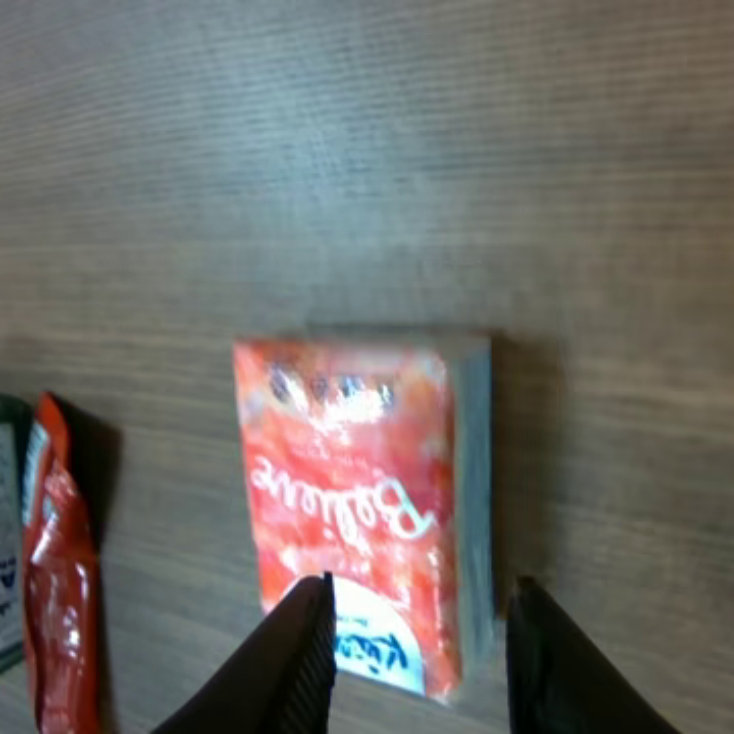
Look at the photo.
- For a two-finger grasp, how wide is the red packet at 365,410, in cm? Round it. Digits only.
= 5
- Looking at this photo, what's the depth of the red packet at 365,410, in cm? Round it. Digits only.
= 12
